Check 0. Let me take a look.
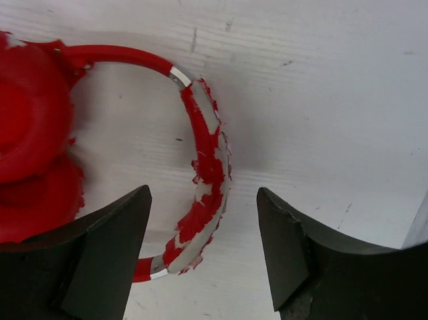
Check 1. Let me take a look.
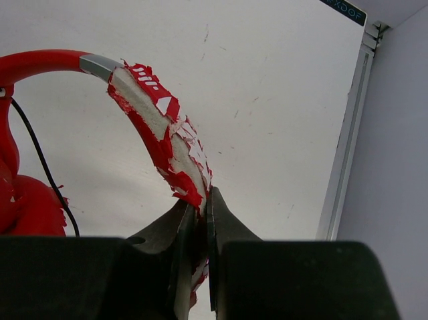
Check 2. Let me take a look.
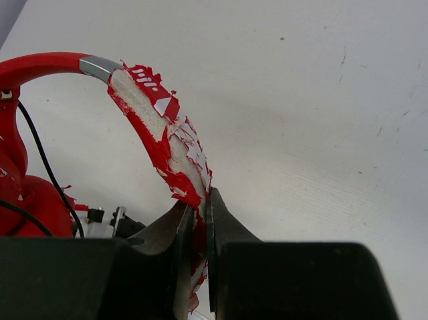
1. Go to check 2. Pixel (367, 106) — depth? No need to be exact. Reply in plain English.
40 cm, roughly.
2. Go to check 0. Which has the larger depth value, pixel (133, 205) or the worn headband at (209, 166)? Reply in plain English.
The farther one is the worn headband at (209, 166).
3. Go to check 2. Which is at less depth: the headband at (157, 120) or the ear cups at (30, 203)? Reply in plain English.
Pretty sure it's the headband.
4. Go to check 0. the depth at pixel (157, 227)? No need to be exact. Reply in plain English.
Its depth is about 22 cm.
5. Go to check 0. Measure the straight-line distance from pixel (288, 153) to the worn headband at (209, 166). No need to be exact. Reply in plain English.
Somewhere around 6 cm.
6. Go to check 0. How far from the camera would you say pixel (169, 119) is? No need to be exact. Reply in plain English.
The camera is 19 cm from pixel (169, 119).
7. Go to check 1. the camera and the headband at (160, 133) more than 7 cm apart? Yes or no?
yes
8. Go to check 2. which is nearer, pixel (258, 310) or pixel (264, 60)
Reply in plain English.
Pixel (258, 310) is nearer.
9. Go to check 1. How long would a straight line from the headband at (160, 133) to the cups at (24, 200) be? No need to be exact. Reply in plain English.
Somewhere around 11 cm.
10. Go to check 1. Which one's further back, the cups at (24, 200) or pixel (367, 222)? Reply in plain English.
Pixel (367, 222), by depth.
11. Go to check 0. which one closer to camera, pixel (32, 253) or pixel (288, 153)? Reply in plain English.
Closer: pixel (32, 253)
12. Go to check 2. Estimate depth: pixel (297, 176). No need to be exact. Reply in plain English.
The camera is 41 cm from pixel (297, 176).
